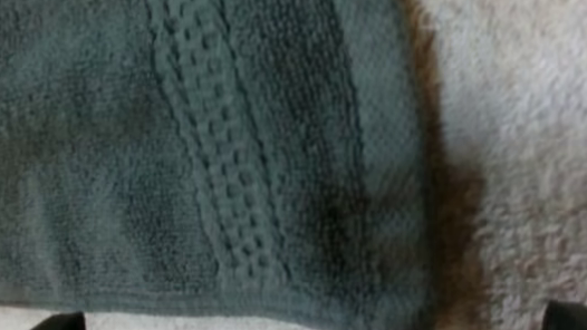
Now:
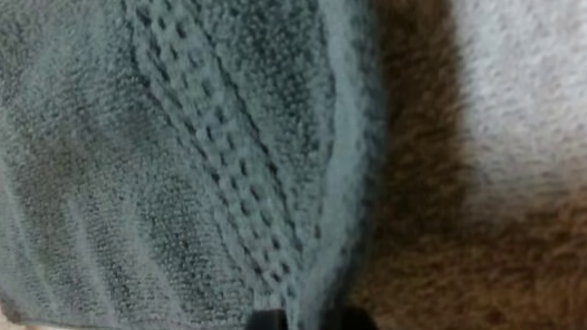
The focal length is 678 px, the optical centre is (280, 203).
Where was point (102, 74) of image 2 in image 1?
[115, 67]
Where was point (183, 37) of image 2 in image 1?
[206, 48]
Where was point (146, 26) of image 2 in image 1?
[170, 34]
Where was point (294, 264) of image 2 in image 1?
[269, 238]
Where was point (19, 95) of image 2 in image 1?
[6, 75]
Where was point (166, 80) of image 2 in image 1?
[180, 80]
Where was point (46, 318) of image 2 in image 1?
out of view
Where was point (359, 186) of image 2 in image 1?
[347, 178]
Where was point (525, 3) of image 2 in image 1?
[480, 66]
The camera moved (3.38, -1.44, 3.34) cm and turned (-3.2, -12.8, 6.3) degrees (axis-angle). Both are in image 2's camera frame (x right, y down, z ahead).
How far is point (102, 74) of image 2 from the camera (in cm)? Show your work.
Match in image 1: (115, 67)
Lens distortion: small
With the camera's turn undone = (115, 67) rotated by (3.2, 12.8, -6.3) degrees = (253, 42)
Disparity in x = 253 - 102 = 151 px
Pixels from centre = 253 - 280 = -27 px
Depth = (focal length × move right - pixels from centre × move ahead) / disparity = (678 × 3.38 - (-27) × 3.34) / 151 = (2291.64 - (-90.18)) / 151 = 2381.82 / 151 = 15.8 cm
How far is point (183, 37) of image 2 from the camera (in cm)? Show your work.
Match in image 1: (206, 48)
Lens distortion: small
With the camera's turn undone = (206, 48) rotated by (3.2, 12.8, -6.3) degrees = (339, 9)
Disparity in x = 339 - 183 = 156 px
Pixels from centre = 339 - 280 = 59 px
Depth = (focal length × move right - pixels from centre × move ahead) / disparity = (678 × 3.38 - 59 × 3.34) / 156 = (2291.64 - 197.06) / 156 = 2094.58 / 156 = 13.4 cm
